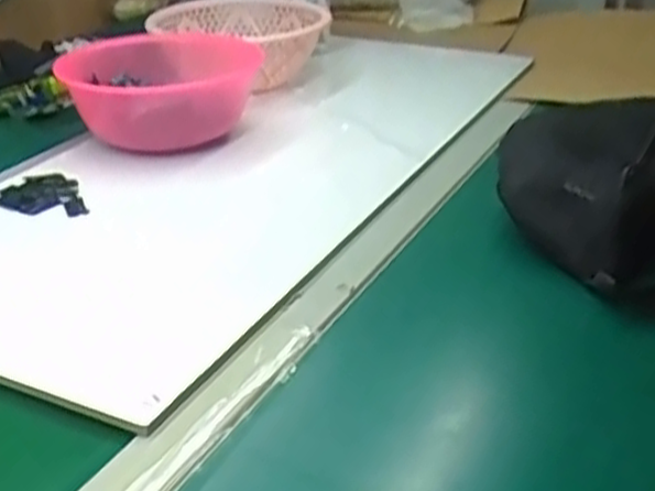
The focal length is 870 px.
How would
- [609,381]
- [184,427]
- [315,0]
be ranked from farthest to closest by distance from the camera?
1. [315,0]
2. [609,381]
3. [184,427]

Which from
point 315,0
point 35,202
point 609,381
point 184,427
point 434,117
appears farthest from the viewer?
point 315,0

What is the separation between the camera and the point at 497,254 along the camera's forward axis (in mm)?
614

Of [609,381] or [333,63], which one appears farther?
[333,63]

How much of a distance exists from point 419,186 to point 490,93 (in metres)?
0.139

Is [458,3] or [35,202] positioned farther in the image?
[458,3]

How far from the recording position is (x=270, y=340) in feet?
1.766

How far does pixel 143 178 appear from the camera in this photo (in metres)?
0.798

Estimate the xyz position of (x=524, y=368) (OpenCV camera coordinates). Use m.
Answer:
(0.135, 0.084, 0.607)

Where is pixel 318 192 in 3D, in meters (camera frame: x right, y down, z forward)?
(-0.008, -0.050, 0.823)

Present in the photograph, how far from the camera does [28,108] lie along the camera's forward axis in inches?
35.35

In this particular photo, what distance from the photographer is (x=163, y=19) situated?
38.29 inches

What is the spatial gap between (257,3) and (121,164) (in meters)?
0.339

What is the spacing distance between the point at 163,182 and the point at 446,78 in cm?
32.9

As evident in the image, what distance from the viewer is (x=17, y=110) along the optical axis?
0.905 metres

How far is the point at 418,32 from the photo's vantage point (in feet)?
3.708

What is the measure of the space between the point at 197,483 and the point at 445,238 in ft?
0.881

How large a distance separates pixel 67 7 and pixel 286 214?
2.404 feet

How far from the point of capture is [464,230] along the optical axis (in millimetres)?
621

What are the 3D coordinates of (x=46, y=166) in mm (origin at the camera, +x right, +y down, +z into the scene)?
(-249, -70, 765)

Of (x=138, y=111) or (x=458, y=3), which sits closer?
(x=138, y=111)

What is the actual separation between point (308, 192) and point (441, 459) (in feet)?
1.319

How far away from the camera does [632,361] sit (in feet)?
1.926
